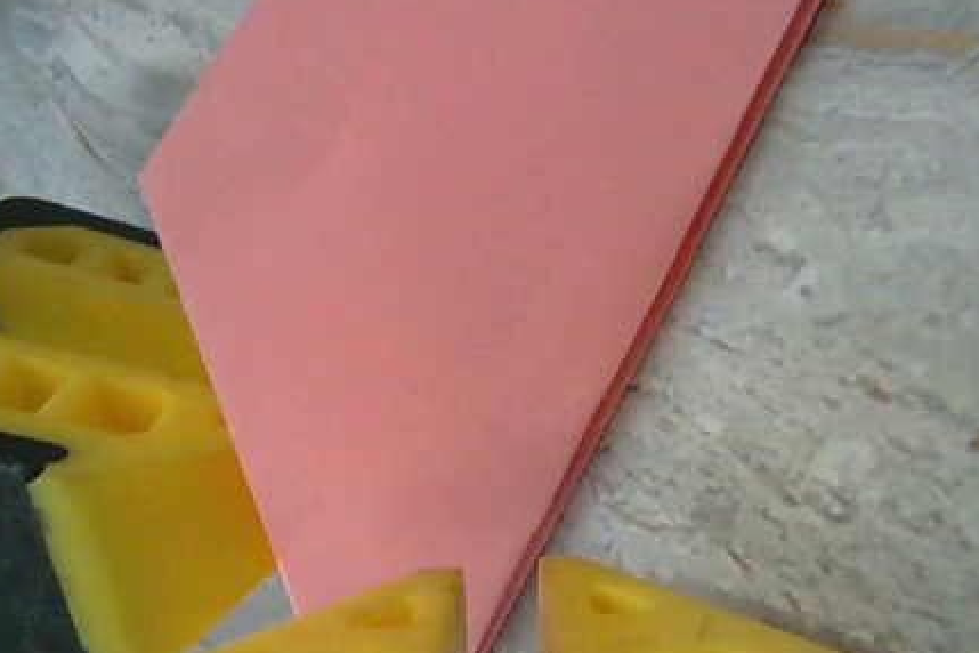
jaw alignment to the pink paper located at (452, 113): Left 0.6 centimetres and up 4.4 centimetres.
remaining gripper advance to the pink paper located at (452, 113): 3.2 centimetres.
